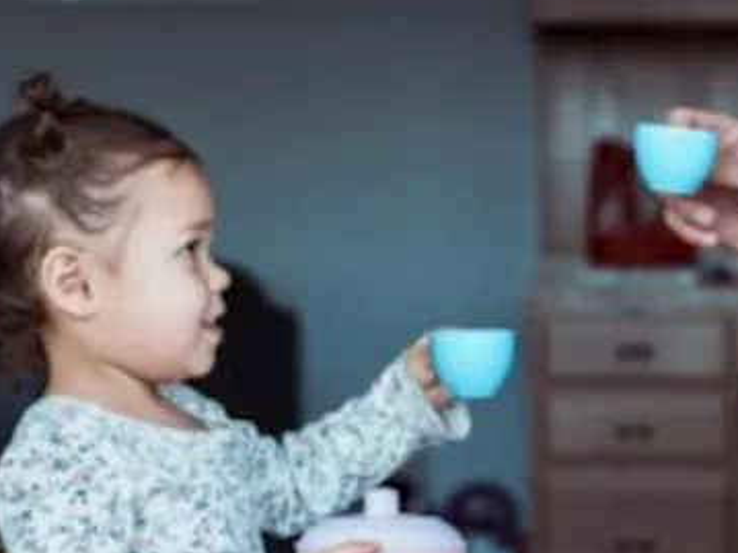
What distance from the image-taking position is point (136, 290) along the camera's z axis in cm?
211

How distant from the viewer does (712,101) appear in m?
6.18

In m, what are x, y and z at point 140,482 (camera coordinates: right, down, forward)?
(-0.16, 0.14, 2.04)

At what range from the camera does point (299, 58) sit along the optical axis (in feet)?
21.0

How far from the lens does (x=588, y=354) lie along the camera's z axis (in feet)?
18.7

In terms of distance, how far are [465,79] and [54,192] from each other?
4.28 m

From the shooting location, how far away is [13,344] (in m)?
2.19

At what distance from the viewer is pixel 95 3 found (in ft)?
20.9

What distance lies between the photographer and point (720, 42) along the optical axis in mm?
6203

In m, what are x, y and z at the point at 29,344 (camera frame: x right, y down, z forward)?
(-0.25, 0.05, 2.19)

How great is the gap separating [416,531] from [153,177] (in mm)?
419

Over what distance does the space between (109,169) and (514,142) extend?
168 inches

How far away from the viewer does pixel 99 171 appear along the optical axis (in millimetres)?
2118

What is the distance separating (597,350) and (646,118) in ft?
2.31

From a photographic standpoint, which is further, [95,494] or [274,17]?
[274,17]

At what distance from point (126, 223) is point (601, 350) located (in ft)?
11.9

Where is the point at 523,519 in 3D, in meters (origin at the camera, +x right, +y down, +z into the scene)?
(0.33, 0.52, 6.19)

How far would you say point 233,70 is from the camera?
20.9 feet

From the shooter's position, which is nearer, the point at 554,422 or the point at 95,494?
the point at 95,494

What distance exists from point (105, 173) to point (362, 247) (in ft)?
14.0
